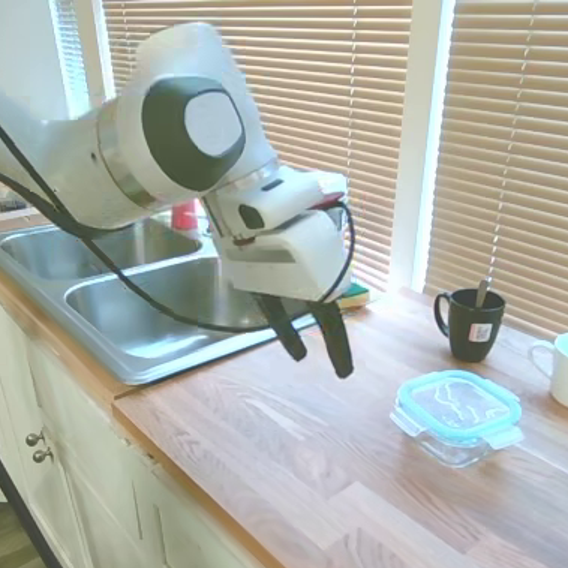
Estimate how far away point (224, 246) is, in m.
0.646
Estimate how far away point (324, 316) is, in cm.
57.4
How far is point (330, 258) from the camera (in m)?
0.518
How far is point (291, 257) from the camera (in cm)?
54.0
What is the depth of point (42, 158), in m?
0.470
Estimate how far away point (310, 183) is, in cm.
51.5
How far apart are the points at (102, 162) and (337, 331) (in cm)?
26.7
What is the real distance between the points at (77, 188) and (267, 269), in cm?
19.4
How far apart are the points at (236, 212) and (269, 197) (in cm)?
3.6
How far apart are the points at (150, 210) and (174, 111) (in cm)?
8.5
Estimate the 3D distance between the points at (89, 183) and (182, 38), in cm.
14.0
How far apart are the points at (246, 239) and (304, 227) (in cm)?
8.1
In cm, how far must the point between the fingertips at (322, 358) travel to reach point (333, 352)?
5.8
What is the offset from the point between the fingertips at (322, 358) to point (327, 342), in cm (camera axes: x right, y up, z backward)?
0.2, 1.7, 6.0
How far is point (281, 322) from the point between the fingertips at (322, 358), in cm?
6.3
